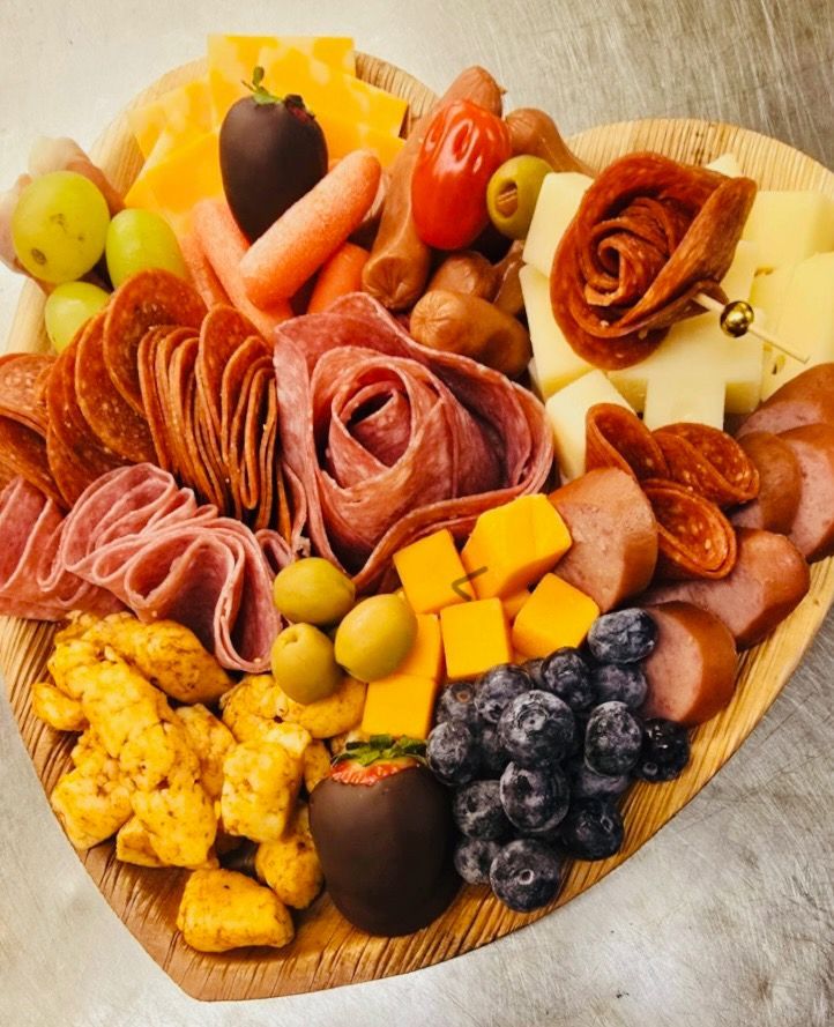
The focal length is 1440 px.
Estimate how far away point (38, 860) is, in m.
0.464
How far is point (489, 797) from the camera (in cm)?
34.0
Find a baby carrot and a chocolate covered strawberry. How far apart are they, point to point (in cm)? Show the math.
Baby carrot: at (311, 230), depth ≈ 39.7 cm
Chocolate covered strawberry: at (386, 838), depth ≈ 33.5 cm
Offset in the image plane ≈ 15.5 cm
Depth offset = 39.7 - 33.5 = 6.2 cm
Total distance = √(offset in the image plane² + depth offset²) = √(15.5² + 6.2²) = 16.7 cm
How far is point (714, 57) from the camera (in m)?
0.484
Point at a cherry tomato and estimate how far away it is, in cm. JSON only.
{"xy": [456, 173], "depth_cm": 38.1}
